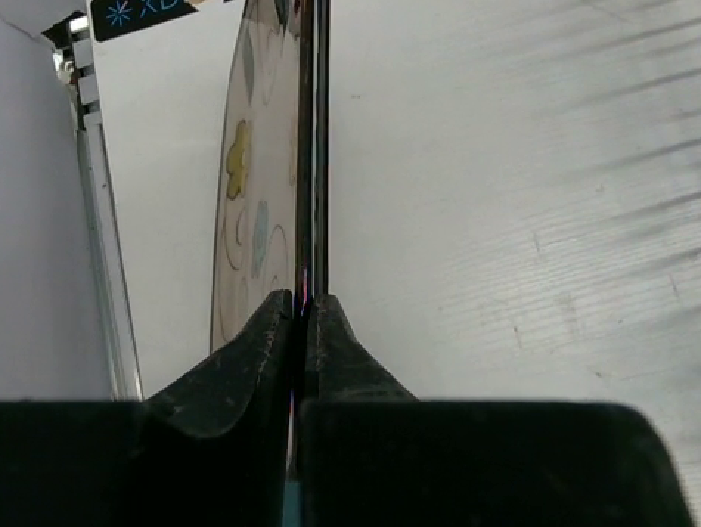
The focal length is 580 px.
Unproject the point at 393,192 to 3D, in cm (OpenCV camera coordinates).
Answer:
(2.6, -4.3, 34.9)

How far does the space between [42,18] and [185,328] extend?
24.9 cm

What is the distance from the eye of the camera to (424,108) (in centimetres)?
35.2

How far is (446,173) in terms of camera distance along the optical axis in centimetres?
34.6

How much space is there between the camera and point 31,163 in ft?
1.222

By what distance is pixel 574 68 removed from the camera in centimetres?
34.1

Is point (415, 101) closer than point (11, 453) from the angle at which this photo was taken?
No

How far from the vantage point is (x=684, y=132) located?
0.329m

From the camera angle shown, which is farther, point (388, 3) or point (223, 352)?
point (388, 3)

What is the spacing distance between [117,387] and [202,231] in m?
0.119

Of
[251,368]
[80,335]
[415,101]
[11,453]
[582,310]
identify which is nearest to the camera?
[11,453]

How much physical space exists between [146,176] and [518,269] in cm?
24.1

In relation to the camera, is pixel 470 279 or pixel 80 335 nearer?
pixel 470 279

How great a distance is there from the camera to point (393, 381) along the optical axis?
0.297ft

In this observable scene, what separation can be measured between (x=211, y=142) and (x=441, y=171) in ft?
0.486

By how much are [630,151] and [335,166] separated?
6.70 inches

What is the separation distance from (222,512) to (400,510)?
33mm

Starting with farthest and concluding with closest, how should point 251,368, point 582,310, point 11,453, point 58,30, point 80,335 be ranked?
point 58,30, point 80,335, point 582,310, point 251,368, point 11,453

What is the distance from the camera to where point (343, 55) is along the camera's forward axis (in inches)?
14.28

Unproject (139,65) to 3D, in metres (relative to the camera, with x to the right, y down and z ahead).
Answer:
(-0.144, -0.135, 0.384)

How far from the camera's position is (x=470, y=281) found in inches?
13.29

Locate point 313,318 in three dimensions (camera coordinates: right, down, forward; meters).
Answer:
(-0.008, 0.011, 0.123)

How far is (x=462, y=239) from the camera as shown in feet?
1.117
